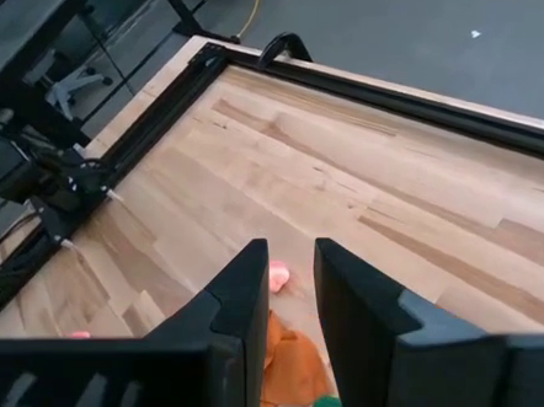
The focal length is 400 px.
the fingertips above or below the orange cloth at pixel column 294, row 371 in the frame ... above
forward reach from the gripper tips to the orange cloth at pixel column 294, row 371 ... 18.2 centimeters
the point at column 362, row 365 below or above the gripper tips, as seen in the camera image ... below
